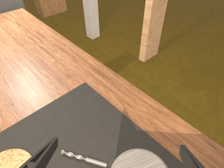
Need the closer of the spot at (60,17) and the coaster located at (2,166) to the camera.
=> The coaster located at (2,166), it seems.
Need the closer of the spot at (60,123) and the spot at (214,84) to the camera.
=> The spot at (60,123), it seems.
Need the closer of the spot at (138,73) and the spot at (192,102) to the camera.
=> The spot at (192,102), it seems.
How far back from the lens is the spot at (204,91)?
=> About 1.57 m.
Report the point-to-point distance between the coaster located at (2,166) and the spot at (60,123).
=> Somewhere around 0.12 m.
